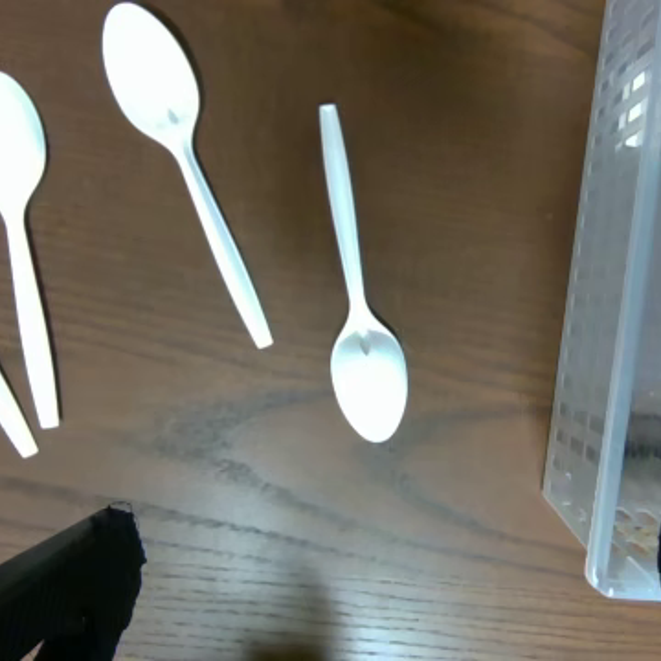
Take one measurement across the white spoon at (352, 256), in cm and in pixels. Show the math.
True size: about 16.9 cm
Opposite edges: (331, 106), (378, 440)
Size in pixels = sqrt((378 - 331)^2 + (440 - 106)^2) = 337 px
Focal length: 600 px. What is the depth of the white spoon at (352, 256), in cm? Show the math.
Distance from the camera = focal length * true size / size in pixels = 600 * 16.9 / 337 = 30.1 cm
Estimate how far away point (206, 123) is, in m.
0.288
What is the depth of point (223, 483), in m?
0.297
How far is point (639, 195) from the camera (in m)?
0.224
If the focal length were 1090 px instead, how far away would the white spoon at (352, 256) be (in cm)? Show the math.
Distance from the camera = focal length * true size / size in pixels = 1090 * 16.9 / 337 = 54.7 cm
